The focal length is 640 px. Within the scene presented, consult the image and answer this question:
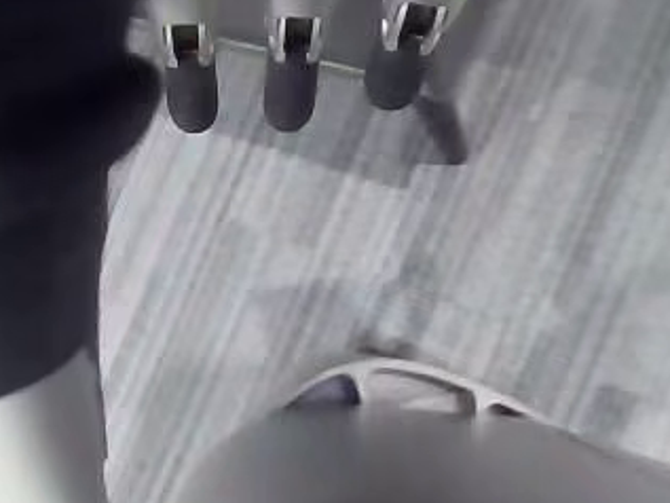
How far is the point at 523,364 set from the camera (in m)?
0.606

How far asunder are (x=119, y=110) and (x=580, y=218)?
24.62 inches

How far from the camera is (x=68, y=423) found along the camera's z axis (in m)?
0.057

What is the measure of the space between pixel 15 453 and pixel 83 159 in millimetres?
28

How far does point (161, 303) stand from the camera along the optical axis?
0.667 m

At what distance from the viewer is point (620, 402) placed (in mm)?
593

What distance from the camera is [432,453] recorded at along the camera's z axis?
0.234 m

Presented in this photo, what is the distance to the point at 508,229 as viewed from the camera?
2.080 ft

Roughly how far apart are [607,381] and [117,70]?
61.5 cm

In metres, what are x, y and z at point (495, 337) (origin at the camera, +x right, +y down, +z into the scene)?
(0.141, 0.078, 0.612)

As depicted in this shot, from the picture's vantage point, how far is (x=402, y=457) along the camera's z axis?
0.231m

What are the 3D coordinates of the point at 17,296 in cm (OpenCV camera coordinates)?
(-2.6, 0.4, 4.9)

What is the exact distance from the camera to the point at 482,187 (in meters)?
0.644

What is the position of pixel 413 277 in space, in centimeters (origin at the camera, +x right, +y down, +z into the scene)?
(7.2, 2.6, 63.4)

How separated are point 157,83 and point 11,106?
0.015 m

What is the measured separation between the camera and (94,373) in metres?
0.061
